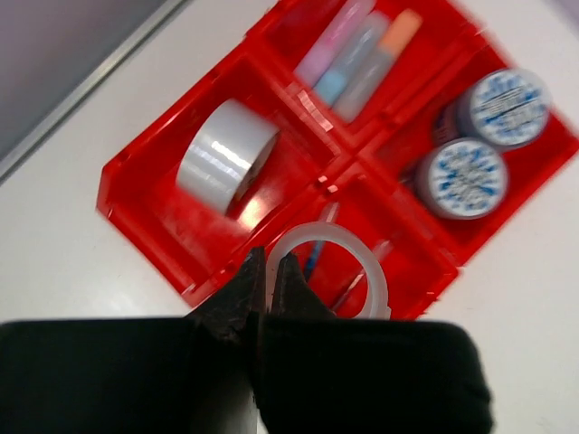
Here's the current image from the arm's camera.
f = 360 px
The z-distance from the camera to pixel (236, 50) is 259mm.
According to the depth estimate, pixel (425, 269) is 292mm from the camera.
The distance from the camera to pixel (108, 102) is 330mm.
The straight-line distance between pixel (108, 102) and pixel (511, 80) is 349mm.
